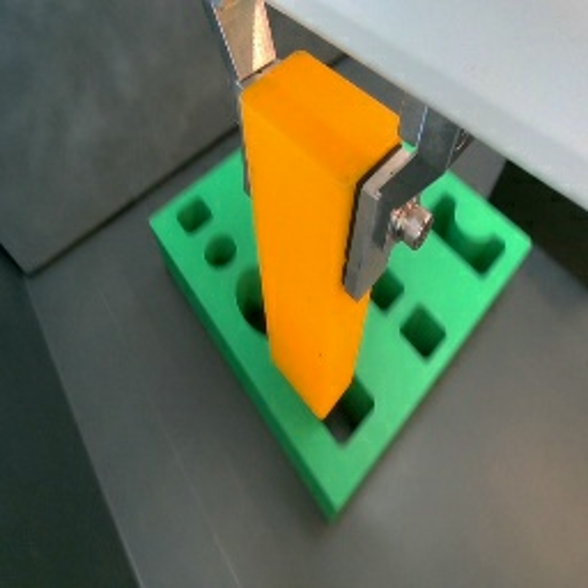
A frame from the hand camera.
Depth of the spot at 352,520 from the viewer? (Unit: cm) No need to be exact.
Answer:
26 cm.
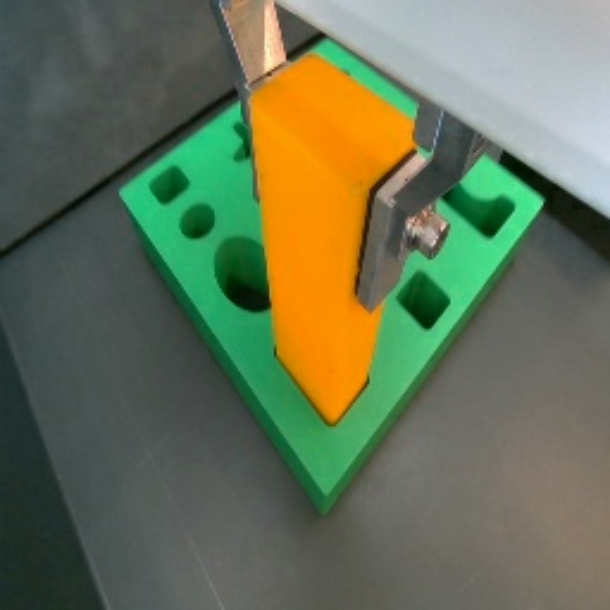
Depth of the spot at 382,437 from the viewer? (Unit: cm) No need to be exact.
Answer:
25 cm.
